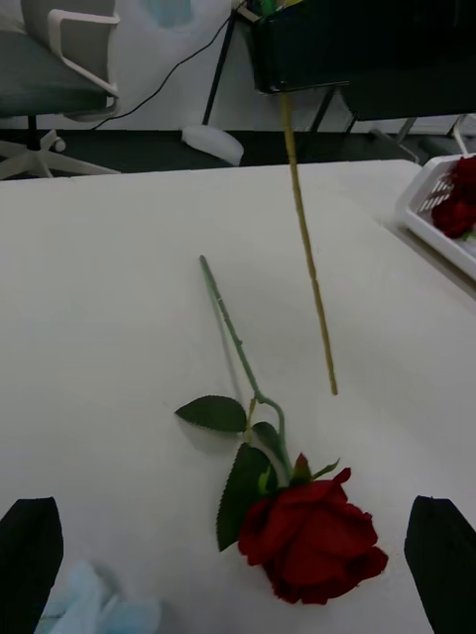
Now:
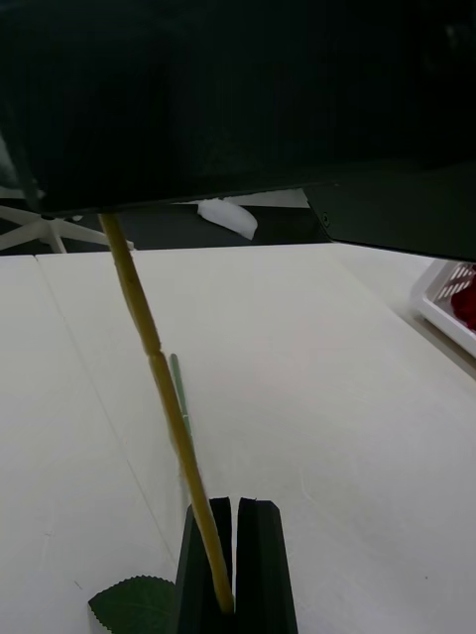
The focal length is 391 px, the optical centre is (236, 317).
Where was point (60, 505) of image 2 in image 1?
[142, 357]
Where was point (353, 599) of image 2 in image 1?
[351, 416]
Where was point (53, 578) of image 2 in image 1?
[148, 398]
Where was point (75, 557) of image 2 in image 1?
[160, 387]
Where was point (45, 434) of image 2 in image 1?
[118, 312]
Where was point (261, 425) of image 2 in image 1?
[277, 308]
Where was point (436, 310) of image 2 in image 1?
[418, 220]
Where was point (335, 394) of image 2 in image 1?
[333, 287]
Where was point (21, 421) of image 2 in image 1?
[98, 303]
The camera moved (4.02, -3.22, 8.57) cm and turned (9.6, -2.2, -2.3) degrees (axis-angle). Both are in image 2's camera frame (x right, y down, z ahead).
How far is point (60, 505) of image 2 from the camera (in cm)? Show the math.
Match in image 1: (142, 357)
Lens distortion: small
Corrected for the turn = (142, 357) rotated by (-9.6, 2.2, 2.3) degrees = (152, 421)
Parallax in x = 152 − 60 = 92 px
Pixels from centre = 152 − 236 = -84 px
Depth = (focal length × move right − pixels from centre × move ahead) / parallax = (391 × 4.02 − (-84) × 8.57) / 92 = (1571.82 − (-719.88)) / 92 = 2291.7 / 92 = 24.9 cm
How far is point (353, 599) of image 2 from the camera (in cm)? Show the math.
Match in image 1: (351, 416)
Lens distortion: too large to triangulate
Estimated depth ≈ 26.0 cm
